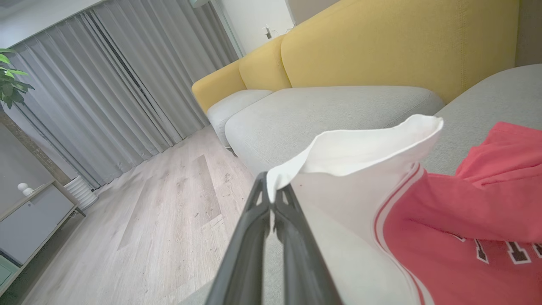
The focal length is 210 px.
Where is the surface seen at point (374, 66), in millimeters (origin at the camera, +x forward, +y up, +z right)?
(811, 378, 410)

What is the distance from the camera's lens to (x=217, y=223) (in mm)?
1094

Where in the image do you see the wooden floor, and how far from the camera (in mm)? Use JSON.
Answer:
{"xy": [161, 212], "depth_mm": 1499}

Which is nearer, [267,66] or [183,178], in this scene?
[267,66]

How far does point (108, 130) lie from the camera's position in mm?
2984

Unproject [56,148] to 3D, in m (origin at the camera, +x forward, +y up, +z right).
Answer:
(2.791, 0.185, -3.051)

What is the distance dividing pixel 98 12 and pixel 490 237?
3.97m

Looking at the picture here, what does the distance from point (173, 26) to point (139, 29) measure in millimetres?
446

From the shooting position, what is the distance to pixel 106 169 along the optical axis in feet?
10.18

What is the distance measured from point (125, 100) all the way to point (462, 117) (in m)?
3.66

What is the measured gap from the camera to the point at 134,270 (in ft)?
3.48

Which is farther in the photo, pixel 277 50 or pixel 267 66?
pixel 267 66

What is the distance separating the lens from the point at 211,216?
1.17 meters

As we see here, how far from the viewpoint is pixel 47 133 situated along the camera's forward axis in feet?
8.89

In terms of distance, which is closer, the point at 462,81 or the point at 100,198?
the point at 462,81

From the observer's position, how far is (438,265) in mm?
160

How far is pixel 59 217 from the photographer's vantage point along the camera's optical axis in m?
1.88

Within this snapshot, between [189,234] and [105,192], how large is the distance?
8.052 ft
